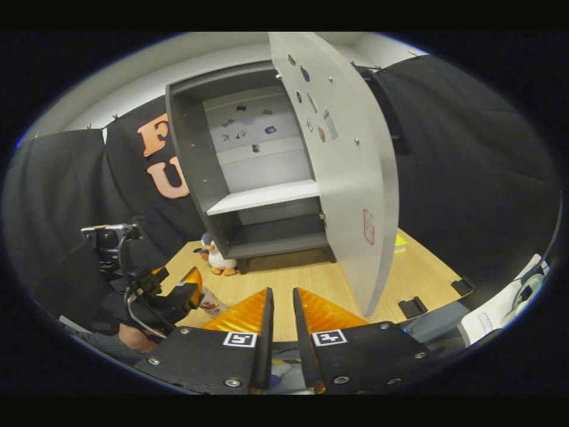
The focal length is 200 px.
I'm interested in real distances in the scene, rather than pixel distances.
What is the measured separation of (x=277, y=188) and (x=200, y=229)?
60.8 centimetres

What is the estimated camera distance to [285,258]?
793 millimetres

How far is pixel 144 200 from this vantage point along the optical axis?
0.87 m

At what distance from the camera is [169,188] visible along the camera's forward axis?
903 millimetres

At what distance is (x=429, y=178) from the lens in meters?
0.80

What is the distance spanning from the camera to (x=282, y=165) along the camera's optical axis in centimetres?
84.4

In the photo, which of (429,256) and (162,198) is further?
(162,198)

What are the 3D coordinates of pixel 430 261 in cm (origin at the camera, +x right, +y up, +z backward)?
(54.4, -19.4, -52.5)

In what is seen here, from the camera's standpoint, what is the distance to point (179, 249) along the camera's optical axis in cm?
104.2

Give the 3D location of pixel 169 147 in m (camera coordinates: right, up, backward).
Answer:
(-0.622, 0.417, -0.838)

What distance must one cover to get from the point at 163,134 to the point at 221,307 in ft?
3.29

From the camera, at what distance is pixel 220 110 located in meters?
0.69

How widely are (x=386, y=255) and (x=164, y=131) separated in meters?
1.14

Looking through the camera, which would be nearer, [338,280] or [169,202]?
[338,280]

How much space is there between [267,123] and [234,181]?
1.113 feet

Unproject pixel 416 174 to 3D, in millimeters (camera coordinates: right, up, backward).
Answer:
(735, 248, -841)

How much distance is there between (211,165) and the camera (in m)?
0.70

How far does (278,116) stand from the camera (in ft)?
2.44

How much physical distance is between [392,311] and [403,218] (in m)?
0.79

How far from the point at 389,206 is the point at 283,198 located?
1.476 feet

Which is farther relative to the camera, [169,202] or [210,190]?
[169,202]
